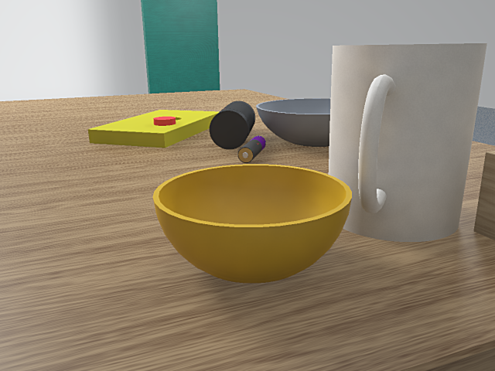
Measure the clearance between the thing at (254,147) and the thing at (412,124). approx. 142 millimetres
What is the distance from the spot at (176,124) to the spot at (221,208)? approx. 355 millimetres
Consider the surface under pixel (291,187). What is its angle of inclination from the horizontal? approx. 73 deg
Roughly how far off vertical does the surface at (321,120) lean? approx. 20 deg
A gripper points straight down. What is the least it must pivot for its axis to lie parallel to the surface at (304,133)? approx. 40 deg
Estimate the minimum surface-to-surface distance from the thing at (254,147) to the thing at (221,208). approx. 179 millimetres
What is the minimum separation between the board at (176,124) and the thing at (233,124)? approx. 39 millimetres
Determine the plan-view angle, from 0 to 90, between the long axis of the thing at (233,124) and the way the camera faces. approx. 6 deg
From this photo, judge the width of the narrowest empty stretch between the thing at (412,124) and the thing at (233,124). approx. 203 millimetres
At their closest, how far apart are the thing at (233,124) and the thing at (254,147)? approx. 7 millimetres
